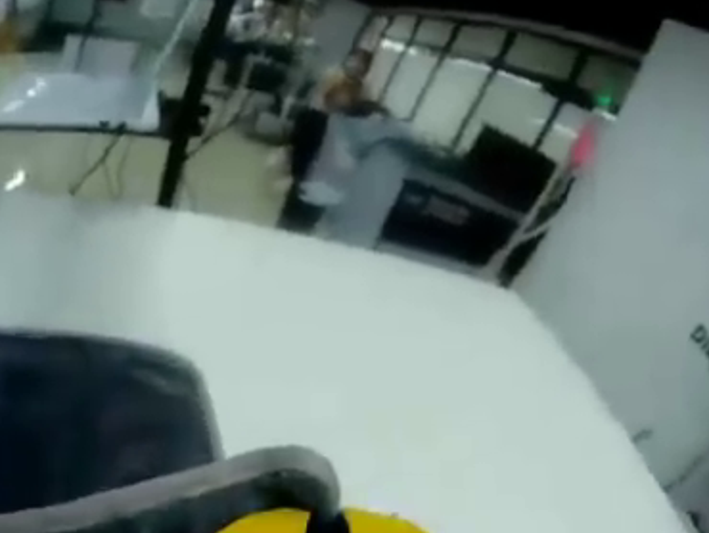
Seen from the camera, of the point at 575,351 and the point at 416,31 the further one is the point at 416,31.
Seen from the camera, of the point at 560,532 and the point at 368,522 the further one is the point at 560,532.
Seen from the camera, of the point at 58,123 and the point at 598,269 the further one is the point at 598,269.
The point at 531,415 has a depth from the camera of 0.52 m.
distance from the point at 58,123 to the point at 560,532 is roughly 0.77 m
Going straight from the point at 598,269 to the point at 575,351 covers 0.53 m.
